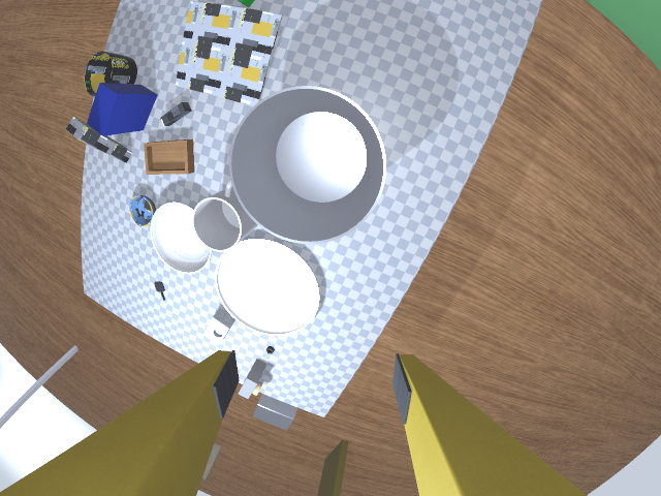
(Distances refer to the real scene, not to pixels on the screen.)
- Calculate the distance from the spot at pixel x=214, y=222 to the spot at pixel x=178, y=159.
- 146 millimeters
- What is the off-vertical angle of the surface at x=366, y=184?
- 14 deg
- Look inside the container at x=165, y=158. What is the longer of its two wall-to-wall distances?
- 90 millimeters
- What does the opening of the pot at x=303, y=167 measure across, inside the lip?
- 201 millimeters
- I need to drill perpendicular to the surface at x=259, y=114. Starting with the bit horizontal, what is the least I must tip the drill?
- 10 deg
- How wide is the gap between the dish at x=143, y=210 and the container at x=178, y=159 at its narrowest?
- 46 millimeters
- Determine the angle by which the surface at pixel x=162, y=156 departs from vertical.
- 90 deg
